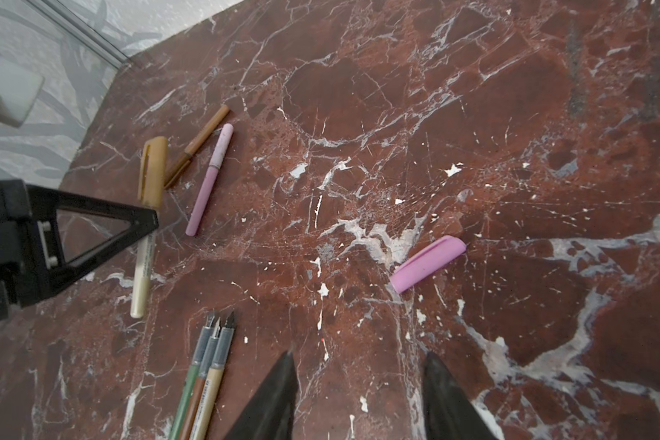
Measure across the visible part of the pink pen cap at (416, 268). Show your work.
Real span ~ 5.7 cm
Edges: (392, 285), (459, 239)
Apparent span = sqrt((459 - 392)**2 + (285 - 239)**2) = 81 px
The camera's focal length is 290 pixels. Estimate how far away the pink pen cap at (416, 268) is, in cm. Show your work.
Depth = focal length * real span / apparent span = 290 * 5.7 / 81 = 20.4 cm
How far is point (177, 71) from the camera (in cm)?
52.3
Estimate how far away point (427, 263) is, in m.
0.207
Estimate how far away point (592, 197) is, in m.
0.190
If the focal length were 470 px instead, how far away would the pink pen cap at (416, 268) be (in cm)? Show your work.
Depth = focal length * real span / apparent span = 470 * 5.7 / 81 = 33.1 cm
